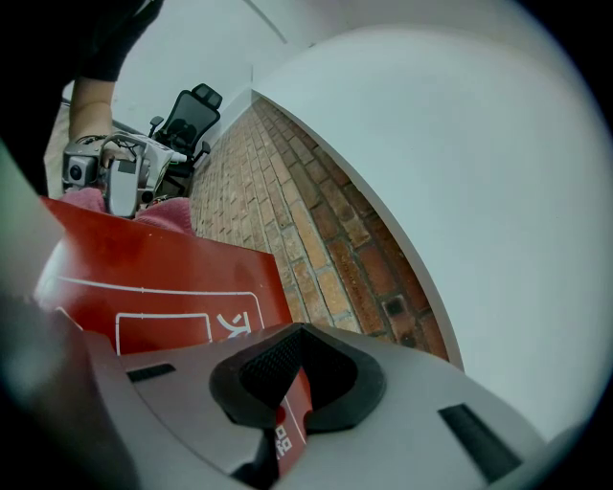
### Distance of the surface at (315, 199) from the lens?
16.8 inches

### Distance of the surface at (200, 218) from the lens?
36.7 inches

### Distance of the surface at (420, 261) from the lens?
6.0 inches

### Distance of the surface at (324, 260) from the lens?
14.6 inches

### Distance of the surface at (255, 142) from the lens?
30.7 inches

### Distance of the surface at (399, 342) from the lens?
9.4 inches

